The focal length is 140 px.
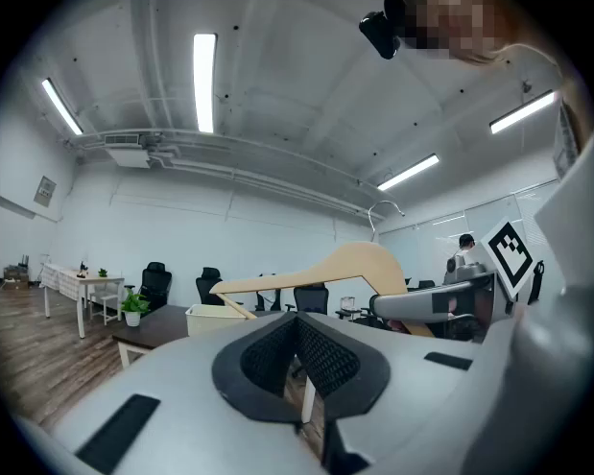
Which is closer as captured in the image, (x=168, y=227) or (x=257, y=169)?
(x=168, y=227)

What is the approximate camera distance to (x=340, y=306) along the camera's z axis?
3053 millimetres

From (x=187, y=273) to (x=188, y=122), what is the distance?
109.45 inches

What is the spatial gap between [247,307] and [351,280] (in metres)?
2.449

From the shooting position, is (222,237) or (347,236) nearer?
(222,237)

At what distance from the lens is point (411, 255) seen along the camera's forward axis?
2795 mm

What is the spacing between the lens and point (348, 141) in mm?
2638

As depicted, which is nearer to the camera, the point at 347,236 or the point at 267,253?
the point at 267,253

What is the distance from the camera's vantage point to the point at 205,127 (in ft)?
4.634

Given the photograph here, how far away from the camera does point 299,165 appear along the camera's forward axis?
2782mm

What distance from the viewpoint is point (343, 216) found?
3.770 m

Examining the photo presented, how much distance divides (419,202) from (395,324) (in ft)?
12.790

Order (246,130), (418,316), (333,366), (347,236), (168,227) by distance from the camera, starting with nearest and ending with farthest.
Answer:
(333,366) → (418,316) → (168,227) → (246,130) → (347,236)

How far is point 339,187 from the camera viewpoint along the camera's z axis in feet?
12.186

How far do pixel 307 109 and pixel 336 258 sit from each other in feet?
9.722

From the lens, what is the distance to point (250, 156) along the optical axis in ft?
9.485

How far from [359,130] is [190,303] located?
445.7 centimetres

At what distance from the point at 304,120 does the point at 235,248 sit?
8.925 ft

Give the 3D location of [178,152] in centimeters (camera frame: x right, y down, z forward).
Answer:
(-211.9, -155.3, 194.3)

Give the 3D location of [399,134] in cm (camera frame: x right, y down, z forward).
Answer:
(203.2, -203.7, 219.1)

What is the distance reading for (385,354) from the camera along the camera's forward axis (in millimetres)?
55

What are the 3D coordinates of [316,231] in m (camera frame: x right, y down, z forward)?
(0.440, -0.132, 3.306)

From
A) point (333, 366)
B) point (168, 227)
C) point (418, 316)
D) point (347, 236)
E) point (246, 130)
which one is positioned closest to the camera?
point (333, 366)
